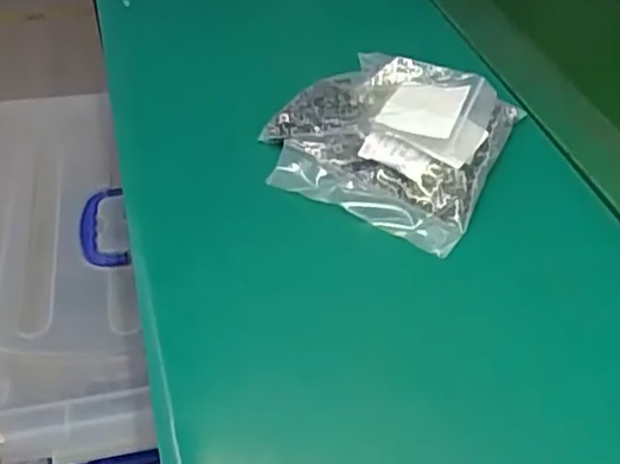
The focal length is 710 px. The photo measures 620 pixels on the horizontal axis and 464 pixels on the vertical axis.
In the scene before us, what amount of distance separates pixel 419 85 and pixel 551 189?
116mm

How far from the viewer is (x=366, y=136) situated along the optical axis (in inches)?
18.02

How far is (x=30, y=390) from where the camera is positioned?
784 mm

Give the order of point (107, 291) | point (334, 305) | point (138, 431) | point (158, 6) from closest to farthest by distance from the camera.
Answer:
point (334, 305)
point (138, 431)
point (107, 291)
point (158, 6)

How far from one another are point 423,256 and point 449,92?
13.0cm

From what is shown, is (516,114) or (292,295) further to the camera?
(516,114)

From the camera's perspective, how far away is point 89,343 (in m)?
0.833

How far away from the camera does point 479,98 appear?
0.487 m

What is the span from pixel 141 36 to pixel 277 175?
69.1cm

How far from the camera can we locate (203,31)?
96.2 cm

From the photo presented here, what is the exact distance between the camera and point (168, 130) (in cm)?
119.4

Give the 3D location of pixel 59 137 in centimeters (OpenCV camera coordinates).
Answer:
(-41.2, -15.6, 118.0)

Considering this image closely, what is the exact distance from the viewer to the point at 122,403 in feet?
2.434

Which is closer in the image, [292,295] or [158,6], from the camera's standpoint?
[292,295]

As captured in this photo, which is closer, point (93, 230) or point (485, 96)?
point (485, 96)

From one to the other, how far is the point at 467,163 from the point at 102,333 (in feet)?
1.801

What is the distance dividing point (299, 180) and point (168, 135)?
790mm

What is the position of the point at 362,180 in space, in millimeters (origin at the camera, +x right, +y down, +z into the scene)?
(34, -33, 455)

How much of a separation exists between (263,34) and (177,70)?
0.234 m

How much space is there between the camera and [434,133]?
451 mm

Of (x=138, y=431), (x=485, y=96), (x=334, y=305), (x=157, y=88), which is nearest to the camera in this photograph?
(x=334, y=305)

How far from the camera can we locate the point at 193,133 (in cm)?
116.3

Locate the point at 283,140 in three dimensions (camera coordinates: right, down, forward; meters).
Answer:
(-0.018, -0.063, 0.482)
